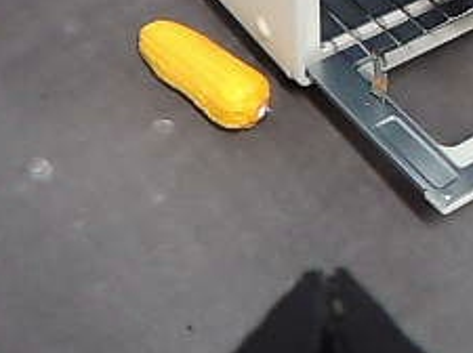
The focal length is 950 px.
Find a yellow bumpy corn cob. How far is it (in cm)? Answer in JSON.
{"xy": [221, 85], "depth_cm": 67.4}
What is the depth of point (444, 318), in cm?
58.9
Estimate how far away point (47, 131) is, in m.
0.695
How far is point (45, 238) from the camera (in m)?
0.631
